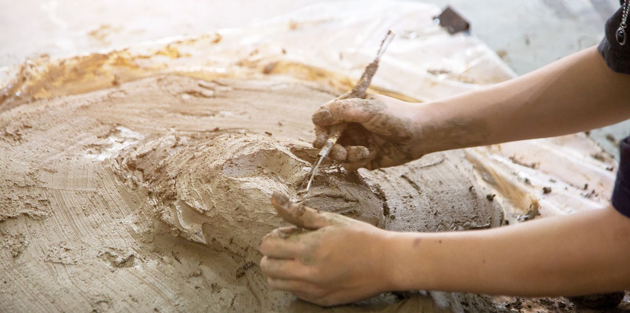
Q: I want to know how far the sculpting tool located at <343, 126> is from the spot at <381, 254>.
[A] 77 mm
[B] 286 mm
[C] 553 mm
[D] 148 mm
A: D
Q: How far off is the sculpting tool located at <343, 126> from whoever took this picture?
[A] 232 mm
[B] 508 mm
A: B
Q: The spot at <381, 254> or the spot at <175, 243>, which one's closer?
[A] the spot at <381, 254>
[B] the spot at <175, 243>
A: A
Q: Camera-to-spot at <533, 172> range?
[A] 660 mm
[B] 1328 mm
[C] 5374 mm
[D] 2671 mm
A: A
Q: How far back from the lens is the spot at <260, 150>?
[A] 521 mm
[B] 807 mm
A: A
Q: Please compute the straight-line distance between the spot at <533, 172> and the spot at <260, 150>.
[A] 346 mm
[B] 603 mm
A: A
